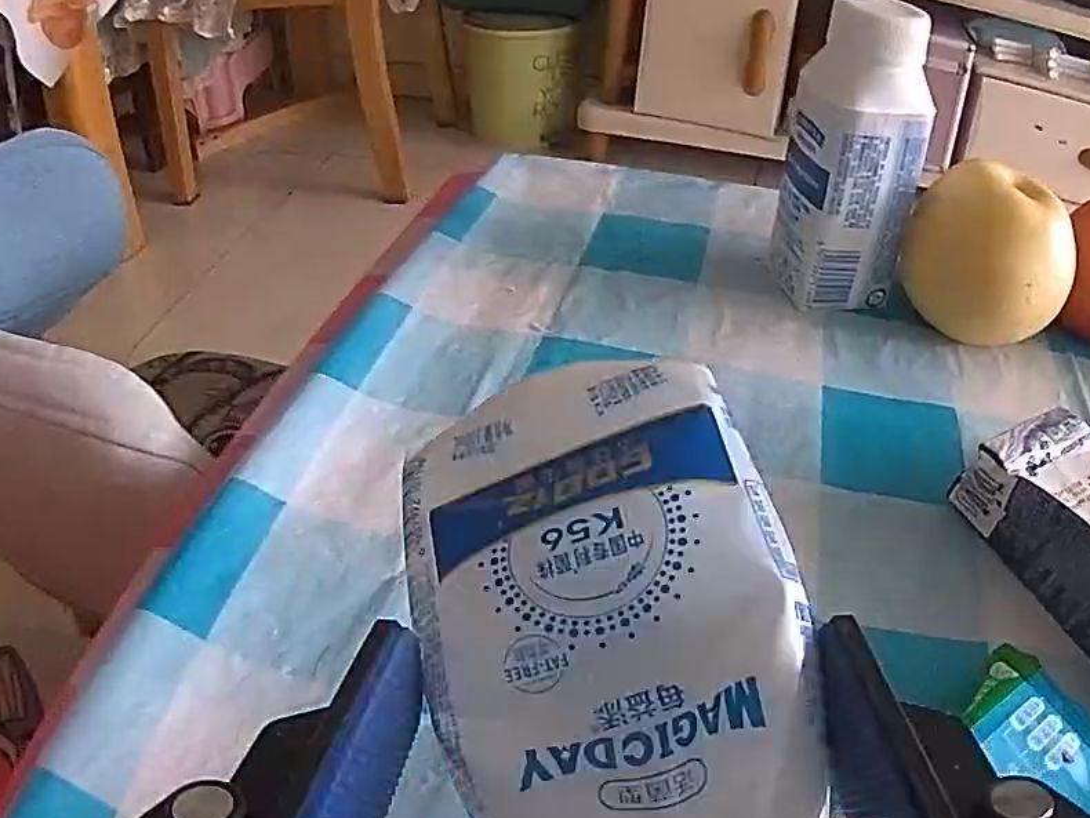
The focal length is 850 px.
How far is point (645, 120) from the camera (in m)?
1.367
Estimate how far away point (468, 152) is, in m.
1.477
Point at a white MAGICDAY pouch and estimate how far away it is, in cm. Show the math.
Pixel: (606, 617)
Opposite edges: (431, 724), (811, 607)
Size in pixels = √((811 − 431)² + (724 − 607)²) = 398 px
Actual size ≈ 5.4 cm
Distance from the camera = focal length × actual size / size in pixels = 850 × 5.4 / 398 = 11.5 cm
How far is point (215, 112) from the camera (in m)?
1.479
